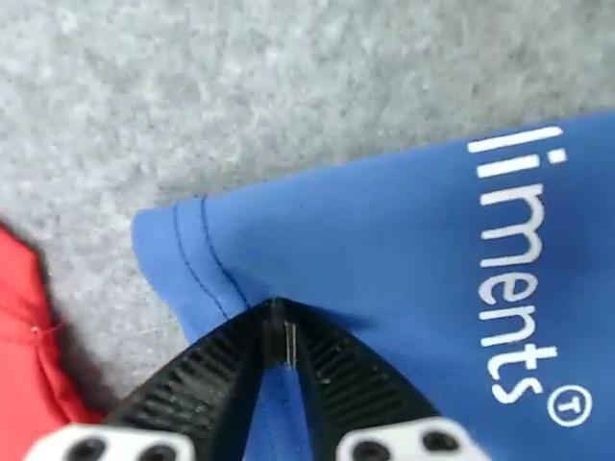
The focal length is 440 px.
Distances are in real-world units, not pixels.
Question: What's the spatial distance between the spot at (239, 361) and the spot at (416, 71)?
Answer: About 7.6 cm

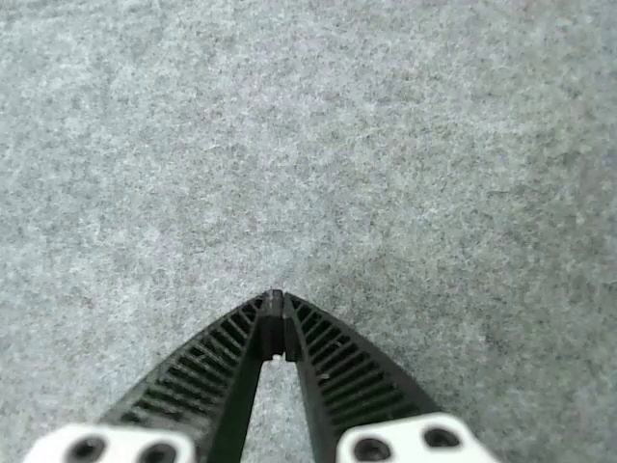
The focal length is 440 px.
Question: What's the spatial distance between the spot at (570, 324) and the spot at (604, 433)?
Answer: About 3.0 cm

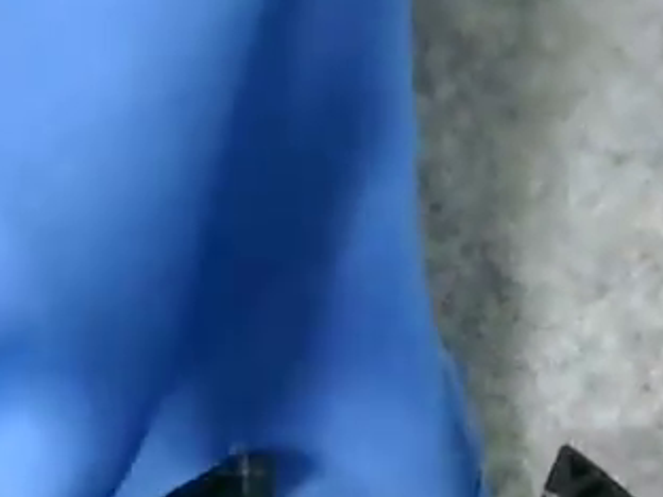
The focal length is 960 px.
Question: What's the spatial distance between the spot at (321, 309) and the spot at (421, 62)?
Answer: About 3.4 cm

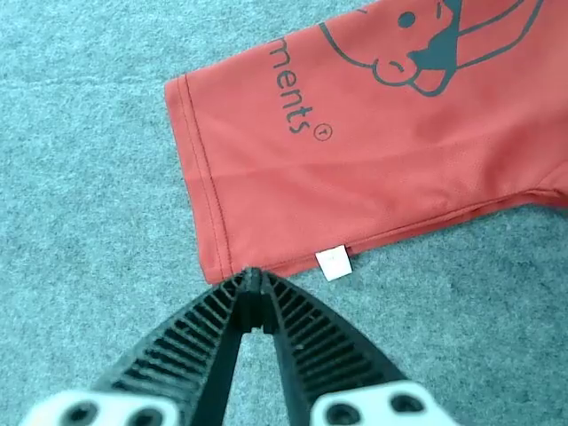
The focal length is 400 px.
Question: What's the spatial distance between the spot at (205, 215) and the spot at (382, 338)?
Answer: About 13.0 cm

